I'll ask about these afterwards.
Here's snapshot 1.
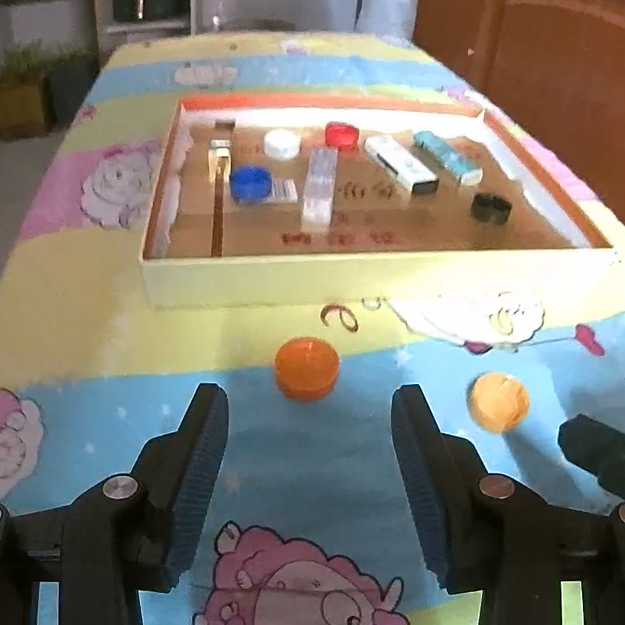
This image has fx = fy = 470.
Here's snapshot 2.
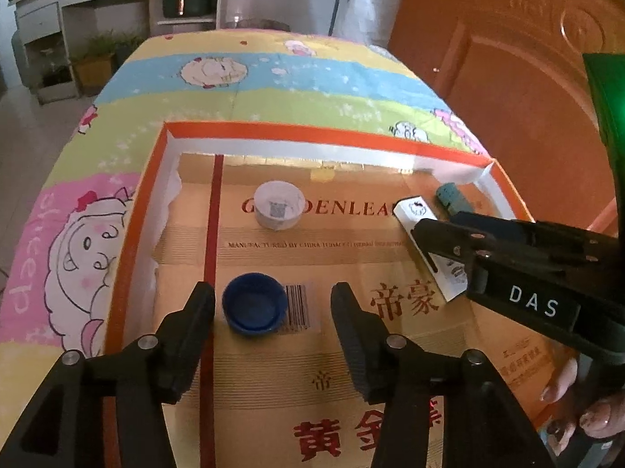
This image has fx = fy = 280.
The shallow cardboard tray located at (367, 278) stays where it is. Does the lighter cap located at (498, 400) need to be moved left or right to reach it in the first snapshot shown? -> left
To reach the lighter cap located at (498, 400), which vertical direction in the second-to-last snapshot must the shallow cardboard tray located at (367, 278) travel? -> down
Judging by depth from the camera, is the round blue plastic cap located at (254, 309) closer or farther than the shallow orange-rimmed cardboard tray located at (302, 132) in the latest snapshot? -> closer
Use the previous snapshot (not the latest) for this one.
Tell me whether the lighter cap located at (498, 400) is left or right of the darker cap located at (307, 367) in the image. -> right
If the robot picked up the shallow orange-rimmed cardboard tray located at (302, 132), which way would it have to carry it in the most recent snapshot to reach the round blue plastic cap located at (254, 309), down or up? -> down
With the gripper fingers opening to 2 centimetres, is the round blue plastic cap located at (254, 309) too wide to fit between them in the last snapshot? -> yes
